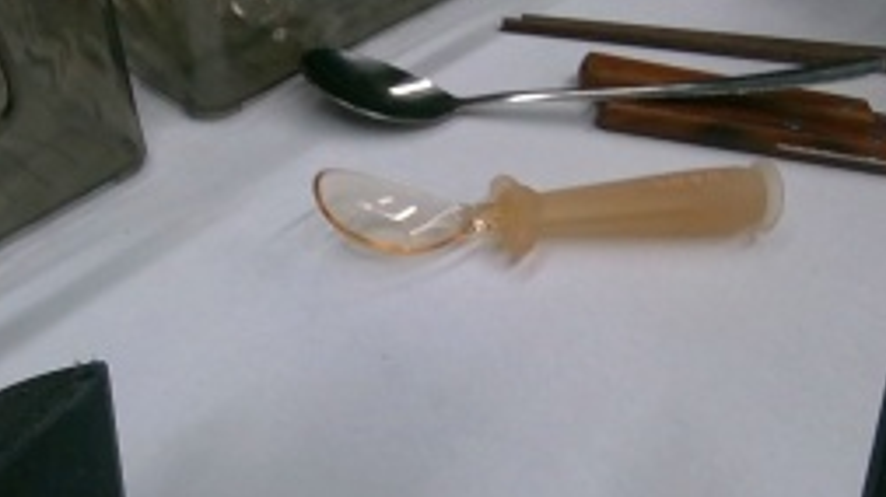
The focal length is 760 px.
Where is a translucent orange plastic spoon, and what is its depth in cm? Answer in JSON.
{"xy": [719, 201], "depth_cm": 21.0}
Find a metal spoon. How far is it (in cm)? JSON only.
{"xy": [365, 85], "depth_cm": 23.4}
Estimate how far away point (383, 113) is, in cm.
23.3
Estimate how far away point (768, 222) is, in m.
0.225
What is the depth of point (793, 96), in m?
0.251
